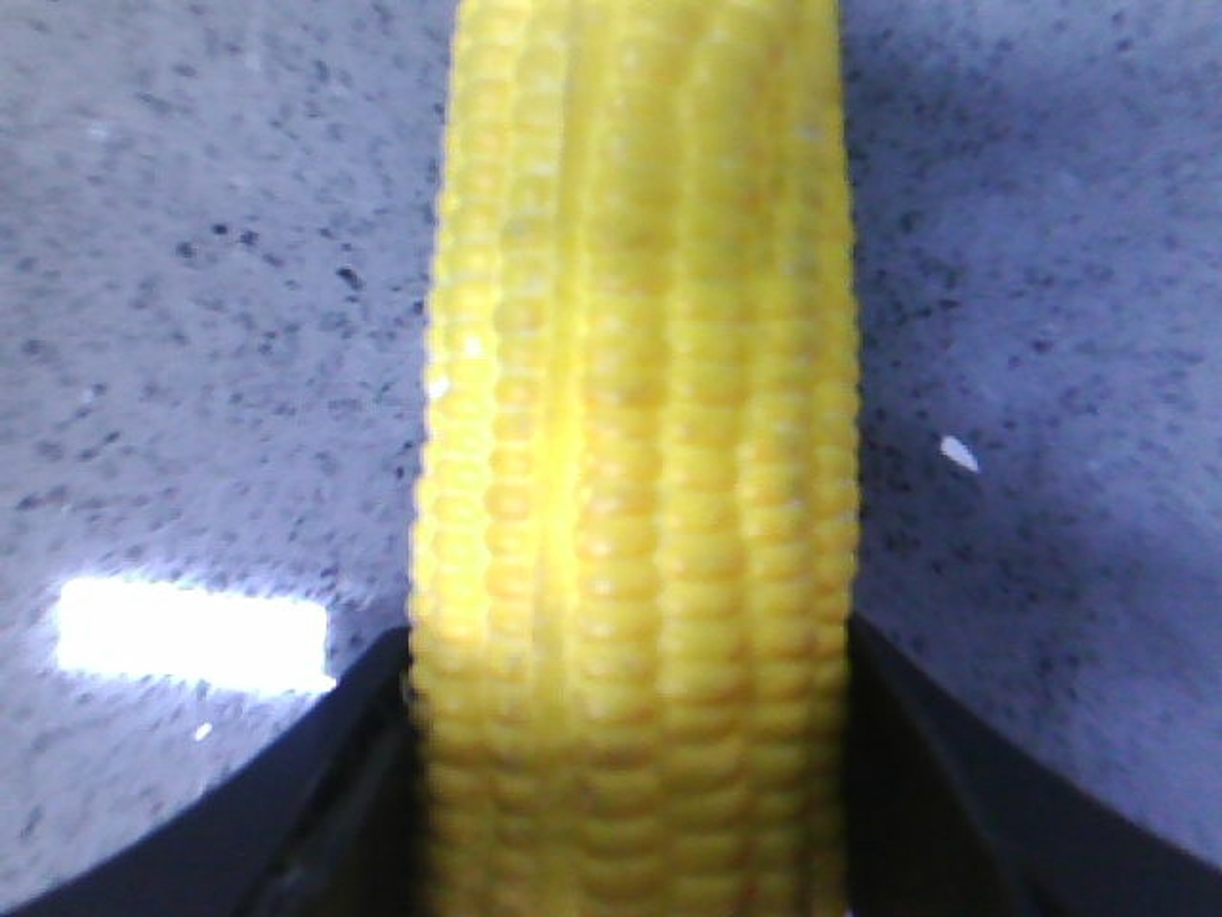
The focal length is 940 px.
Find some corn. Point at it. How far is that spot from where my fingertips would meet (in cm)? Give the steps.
Where the fingertips would meet: pixel (628, 694), depth ≈ 11.7 cm
Corn: pixel (634, 539), depth ≈ 8.5 cm
Forward = object depth − fingertip depth = 8.5 − 11.7 = -3.2 cm
Right of the fingertips ≈ 0.0 cm
Down from the fingertips ≈ -2.3 cm
Total distance = √(forward² + right² + down²) = √((-3.2)² + 0.0² + (-2.3)²) = 3.9 cm
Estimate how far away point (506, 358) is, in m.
0.091
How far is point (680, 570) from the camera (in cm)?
8.6
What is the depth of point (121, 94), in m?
0.159
